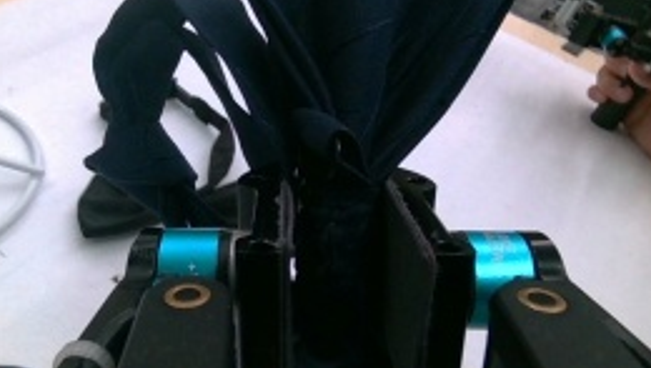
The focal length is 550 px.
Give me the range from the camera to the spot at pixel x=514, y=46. Somewhere near 580 mm.
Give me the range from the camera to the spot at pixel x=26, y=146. Somewhere near 303 mm.
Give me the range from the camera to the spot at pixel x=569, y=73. Somewhere near 564 mm.
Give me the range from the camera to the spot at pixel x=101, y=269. Somewhere near 260 mm.
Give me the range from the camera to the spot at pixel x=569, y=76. Somewhere near 561 mm.
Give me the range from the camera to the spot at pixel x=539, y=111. Somewhere near 493 mm.
